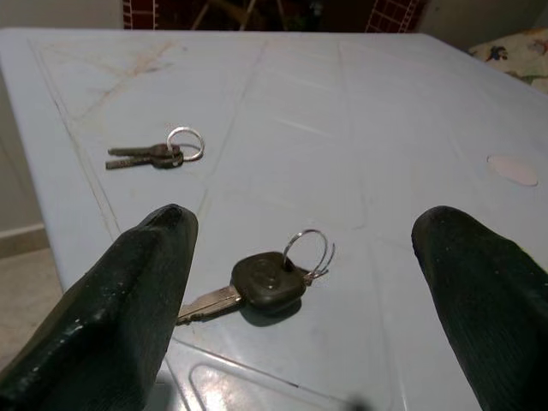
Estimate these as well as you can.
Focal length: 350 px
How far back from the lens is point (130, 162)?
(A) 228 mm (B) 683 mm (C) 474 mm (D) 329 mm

A

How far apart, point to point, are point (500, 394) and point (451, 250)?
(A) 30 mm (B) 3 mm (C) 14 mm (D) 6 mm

A

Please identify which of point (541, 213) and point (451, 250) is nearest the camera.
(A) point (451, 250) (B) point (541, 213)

A

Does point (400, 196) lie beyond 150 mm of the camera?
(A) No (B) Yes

B

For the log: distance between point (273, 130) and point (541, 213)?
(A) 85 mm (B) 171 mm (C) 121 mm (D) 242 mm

D

